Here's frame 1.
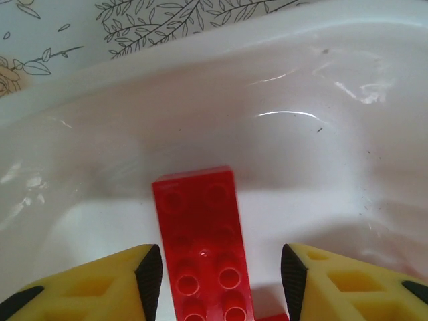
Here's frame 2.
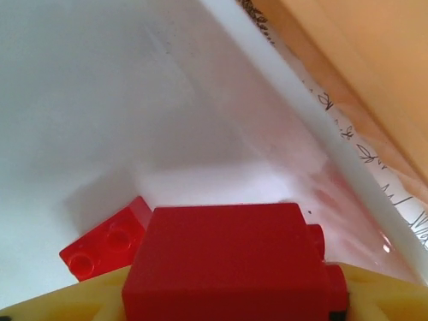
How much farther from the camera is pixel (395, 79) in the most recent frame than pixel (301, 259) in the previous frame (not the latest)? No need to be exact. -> 0.05 metres
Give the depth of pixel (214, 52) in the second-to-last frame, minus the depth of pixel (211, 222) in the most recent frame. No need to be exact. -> 0.03 metres
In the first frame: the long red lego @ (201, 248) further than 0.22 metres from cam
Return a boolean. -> false
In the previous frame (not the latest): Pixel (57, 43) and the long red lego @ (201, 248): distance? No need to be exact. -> around 0.11 metres
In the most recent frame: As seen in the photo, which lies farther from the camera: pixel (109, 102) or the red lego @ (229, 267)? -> pixel (109, 102)
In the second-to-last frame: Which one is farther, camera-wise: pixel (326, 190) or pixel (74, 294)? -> pixel (326, 190)
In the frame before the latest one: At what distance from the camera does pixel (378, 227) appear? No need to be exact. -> around 0.12 metres
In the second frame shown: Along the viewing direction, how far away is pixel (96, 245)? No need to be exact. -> around 0.12 metres
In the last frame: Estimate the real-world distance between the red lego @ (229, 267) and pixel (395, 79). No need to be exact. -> around 0.11 metres
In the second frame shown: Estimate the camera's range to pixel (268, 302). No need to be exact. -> around 0.06 metres
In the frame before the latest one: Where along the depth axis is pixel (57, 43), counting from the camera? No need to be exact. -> around 0.11 metres
